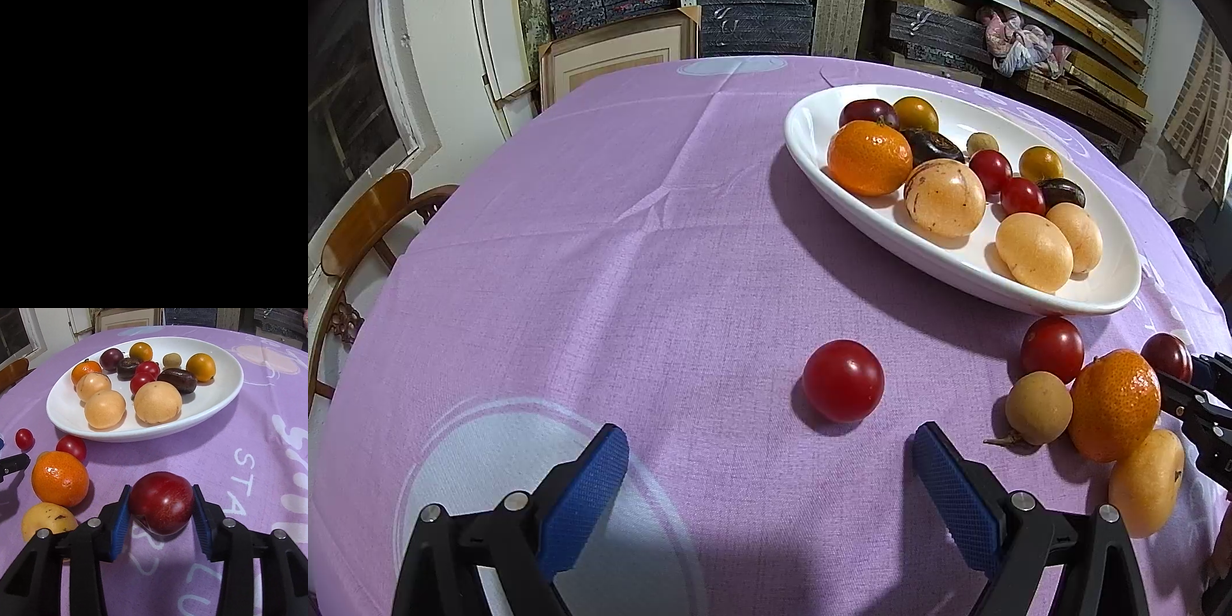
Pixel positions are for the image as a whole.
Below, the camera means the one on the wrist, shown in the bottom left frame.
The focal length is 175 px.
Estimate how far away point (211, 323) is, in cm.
98.9
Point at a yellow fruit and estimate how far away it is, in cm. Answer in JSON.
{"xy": [49, 521], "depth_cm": 8.4}
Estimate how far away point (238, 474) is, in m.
0.136
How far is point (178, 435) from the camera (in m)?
0.170
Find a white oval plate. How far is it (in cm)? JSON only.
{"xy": [229, 394], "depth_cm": 15.0}
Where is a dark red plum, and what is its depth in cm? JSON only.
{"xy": [161, 501], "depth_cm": 9.2}
